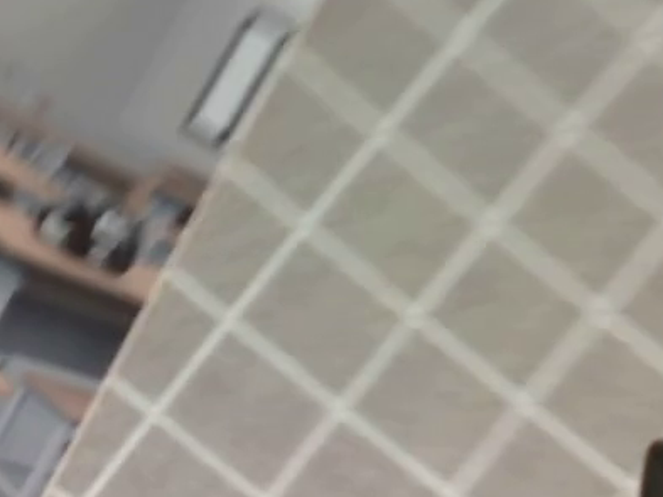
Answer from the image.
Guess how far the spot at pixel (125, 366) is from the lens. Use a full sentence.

The depth of the spot at pixel (125, 366) is 34.9 centimeters.

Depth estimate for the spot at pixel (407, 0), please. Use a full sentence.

The spot at pixel (407, 0) has a depth from the camera of 35.2 centimeters.

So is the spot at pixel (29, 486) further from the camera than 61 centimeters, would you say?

no

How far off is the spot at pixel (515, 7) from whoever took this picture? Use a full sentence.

From where the picture was taken, the spot at pixel (515, 7) is about 35.5 centimeters away.

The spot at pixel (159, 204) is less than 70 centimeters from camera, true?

yes

